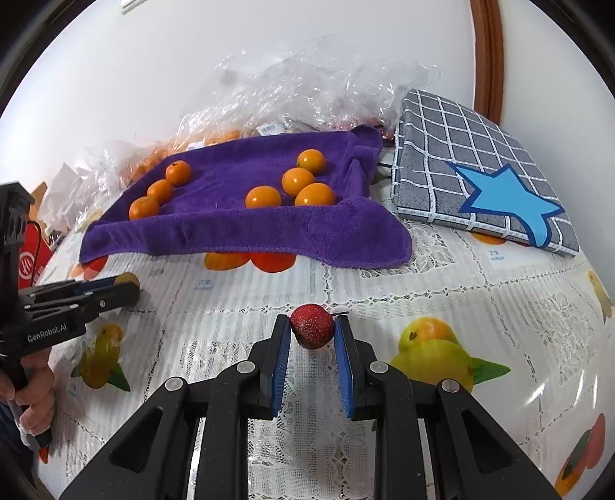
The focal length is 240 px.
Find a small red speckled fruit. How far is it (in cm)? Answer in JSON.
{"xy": [312, 325], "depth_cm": 11.1}
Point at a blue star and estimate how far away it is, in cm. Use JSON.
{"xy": [500, 193], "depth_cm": 19.1}
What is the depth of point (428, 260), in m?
0.166
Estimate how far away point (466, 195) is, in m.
0.190
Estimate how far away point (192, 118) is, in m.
0.384
